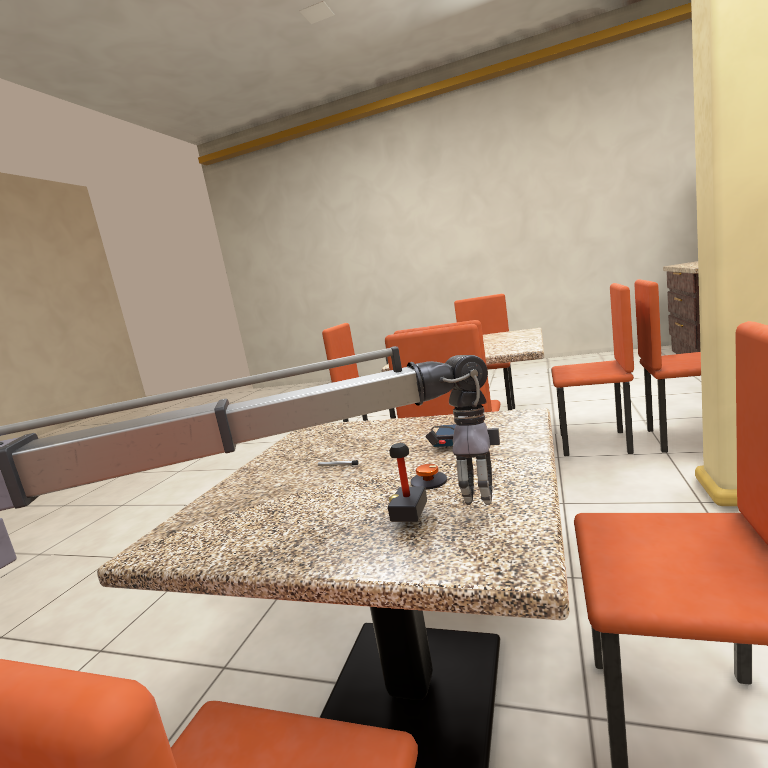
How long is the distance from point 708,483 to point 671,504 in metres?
0.200

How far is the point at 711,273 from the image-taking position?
76.91 inches

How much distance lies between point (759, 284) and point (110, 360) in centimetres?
839.7

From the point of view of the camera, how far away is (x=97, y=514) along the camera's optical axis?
326.4 cm

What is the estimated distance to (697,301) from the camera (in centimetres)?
411.2

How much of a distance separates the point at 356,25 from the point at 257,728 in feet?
17.226

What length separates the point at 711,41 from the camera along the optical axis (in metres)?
1.738

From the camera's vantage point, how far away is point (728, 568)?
3.315ft

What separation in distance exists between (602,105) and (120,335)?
778.0 centimetres

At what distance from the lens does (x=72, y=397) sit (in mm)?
7006

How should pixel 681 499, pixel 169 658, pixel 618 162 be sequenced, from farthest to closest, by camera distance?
pixel 618 162, pixel 681 499, pixel 169 658

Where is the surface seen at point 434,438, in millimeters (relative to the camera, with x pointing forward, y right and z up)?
(917, 100, -108)

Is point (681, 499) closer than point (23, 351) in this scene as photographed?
Yes

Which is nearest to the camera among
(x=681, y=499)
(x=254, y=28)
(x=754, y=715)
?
(x=754, y=715)

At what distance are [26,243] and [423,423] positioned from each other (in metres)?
7.527

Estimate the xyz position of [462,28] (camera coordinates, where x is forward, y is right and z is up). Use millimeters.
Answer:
(4662, 792, 3587)

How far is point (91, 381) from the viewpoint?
7.322 m

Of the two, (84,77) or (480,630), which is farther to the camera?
(84,77)

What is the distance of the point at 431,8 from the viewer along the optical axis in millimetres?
4224

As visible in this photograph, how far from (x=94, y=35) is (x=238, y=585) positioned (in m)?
4.844

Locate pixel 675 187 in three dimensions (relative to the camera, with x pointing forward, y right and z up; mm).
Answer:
(5016, 3165, 2133)

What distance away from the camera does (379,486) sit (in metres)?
1.153

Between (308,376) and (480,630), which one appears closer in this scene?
(480,630)
